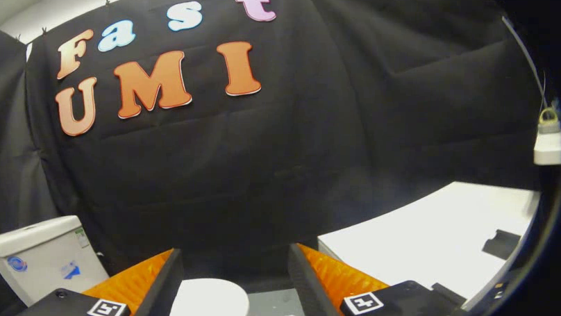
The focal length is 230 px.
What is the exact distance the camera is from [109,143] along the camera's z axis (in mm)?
961

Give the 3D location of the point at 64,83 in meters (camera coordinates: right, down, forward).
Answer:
(-1.336, -0.575, 0.875)

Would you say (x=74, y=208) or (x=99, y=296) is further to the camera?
(x=74, y=208)

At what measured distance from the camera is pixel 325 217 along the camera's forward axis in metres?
1.208

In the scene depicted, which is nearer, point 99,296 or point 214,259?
point 99,296

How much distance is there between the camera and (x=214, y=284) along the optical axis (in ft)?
1.693

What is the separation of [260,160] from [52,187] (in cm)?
132.2

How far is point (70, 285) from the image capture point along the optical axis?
308 millimetres

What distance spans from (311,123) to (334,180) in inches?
14.67

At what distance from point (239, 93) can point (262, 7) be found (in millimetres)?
714

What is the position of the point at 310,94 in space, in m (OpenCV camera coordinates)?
(0.171, -0.394, 1.190)

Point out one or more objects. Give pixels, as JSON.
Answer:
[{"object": "white counter", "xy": [429, 234]}, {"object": "lid", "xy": [207, 315]}, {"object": "tank", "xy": [44, 255]}]

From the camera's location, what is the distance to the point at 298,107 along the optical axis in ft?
3.873

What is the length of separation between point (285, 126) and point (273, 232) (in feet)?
2.078

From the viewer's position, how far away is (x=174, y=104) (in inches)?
40.71

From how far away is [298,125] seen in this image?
117.9cm

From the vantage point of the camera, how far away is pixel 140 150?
1003 millimetres

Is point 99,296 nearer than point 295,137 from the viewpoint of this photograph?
Yes
